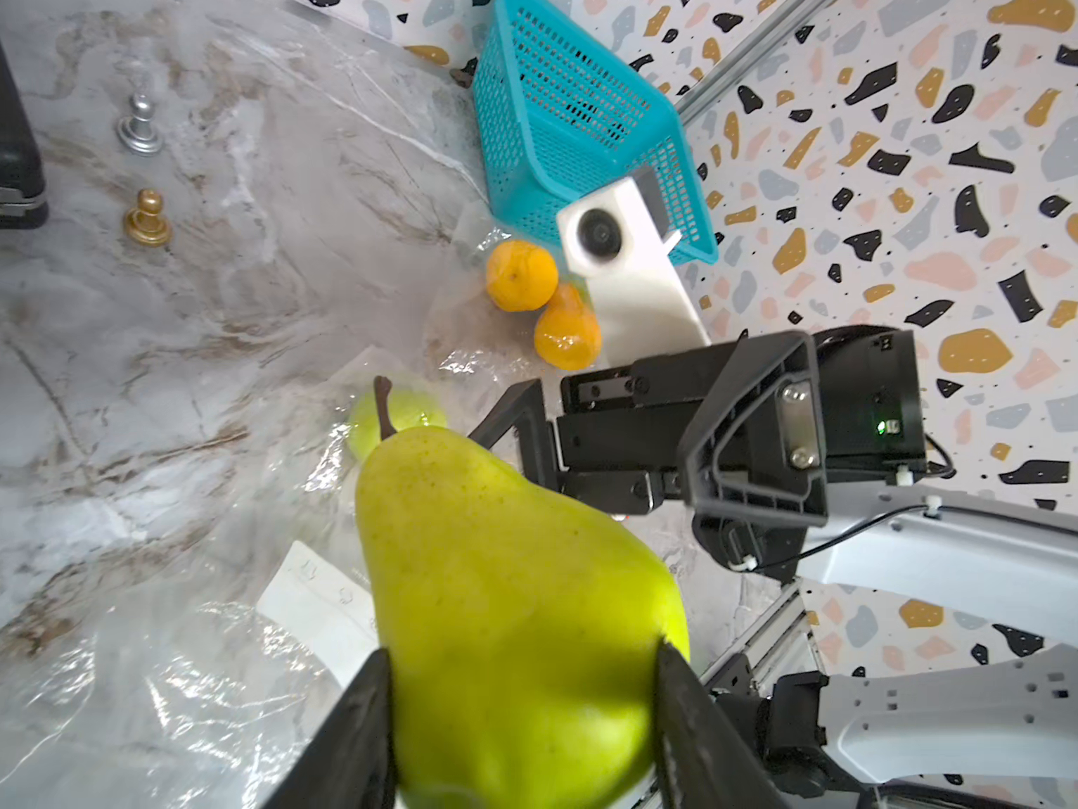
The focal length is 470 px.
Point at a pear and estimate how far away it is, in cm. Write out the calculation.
Position in the image: (527, 605)
Edges: (376, 611), (663, 565)
Apparent size = √((663 − 376)² + (611 − 565)²) = 291 px
Real size ≈ 6.2 cm
Distance = focal length × real size ÷ apparent size = 470 × 6.2 ÷ 291 = 10.0 cm
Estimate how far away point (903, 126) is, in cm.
61.1
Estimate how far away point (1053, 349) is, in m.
0.540
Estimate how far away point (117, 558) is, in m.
0.263
